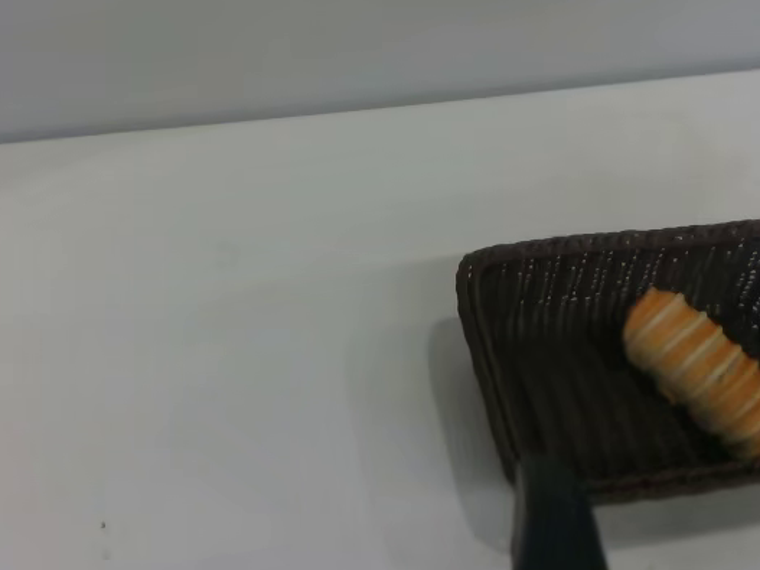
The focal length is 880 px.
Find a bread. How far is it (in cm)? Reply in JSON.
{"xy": [710, 375], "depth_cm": 64.1}
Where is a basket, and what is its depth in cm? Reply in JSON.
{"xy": [476, 349], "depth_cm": 58.7}
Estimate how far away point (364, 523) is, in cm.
61.2
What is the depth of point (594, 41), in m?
0.85
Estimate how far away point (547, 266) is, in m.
0.65
